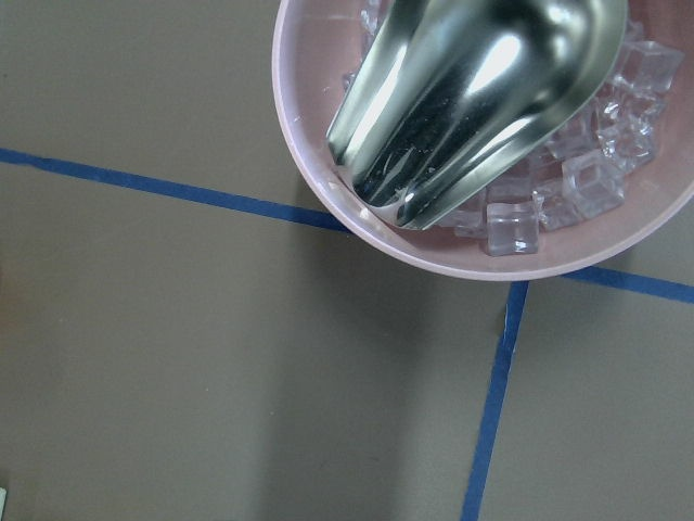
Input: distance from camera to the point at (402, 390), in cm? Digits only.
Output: 30.8
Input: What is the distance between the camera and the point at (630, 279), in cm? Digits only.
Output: 29.0
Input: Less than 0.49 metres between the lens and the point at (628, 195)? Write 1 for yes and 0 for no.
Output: 1
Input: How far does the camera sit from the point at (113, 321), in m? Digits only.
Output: 0.340
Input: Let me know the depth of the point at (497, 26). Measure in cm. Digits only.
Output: 22.6
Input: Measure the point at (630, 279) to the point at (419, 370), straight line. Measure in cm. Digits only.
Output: 13.4
